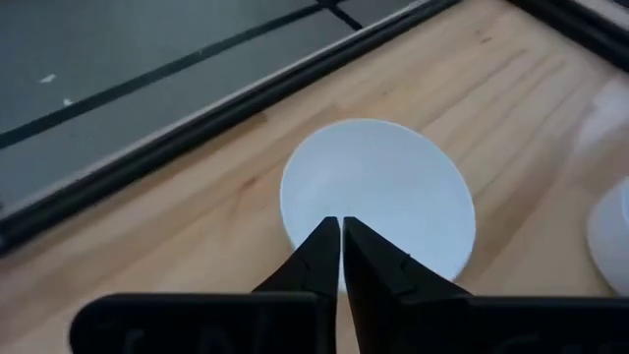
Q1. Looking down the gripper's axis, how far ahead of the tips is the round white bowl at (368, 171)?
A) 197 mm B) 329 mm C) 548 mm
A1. A

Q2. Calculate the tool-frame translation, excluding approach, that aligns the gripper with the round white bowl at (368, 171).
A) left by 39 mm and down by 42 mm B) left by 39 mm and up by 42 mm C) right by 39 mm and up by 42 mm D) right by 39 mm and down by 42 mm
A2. D

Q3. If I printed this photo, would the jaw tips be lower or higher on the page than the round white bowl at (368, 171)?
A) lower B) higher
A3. A

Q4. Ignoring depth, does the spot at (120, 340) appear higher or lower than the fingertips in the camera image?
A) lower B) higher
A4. A

